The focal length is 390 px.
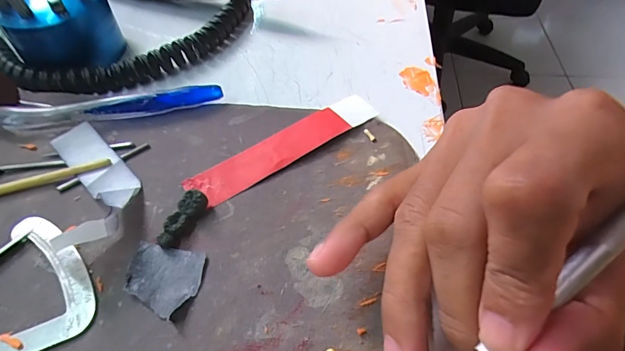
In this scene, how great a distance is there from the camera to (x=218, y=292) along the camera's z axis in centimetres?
14.8

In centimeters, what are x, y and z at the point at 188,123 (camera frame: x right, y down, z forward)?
(-6.5, -2.7, 20.8)

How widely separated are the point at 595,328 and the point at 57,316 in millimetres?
171

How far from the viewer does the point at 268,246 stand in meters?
0.16

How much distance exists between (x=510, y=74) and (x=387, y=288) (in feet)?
4.87

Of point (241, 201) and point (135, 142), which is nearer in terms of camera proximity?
point (241, 201)

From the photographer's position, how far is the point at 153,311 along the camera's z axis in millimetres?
144

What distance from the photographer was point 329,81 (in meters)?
0.23

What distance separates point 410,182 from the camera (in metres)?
0.15

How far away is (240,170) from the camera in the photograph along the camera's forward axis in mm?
184

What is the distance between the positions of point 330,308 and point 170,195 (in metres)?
0.09

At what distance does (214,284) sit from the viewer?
0.494 feet

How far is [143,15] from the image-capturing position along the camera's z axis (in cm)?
29.4

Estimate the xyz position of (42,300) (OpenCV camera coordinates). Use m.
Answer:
(-0.102, 0.047, 0.149)

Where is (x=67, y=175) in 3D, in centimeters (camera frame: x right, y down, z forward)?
(-11.4, 0.0, 18.3)

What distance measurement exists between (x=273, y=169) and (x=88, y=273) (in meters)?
0.09

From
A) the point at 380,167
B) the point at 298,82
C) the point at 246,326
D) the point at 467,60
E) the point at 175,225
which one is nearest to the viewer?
the point at 246,326

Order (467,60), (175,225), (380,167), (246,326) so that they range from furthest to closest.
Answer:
(467,60)
(380,167)
(175,225)
(246,326)

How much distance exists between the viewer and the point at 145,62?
8.92 inches

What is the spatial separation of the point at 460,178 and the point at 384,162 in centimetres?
6.6

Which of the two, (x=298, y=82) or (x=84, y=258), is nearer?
(x=84, y=258)

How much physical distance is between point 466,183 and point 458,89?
1.43 metres
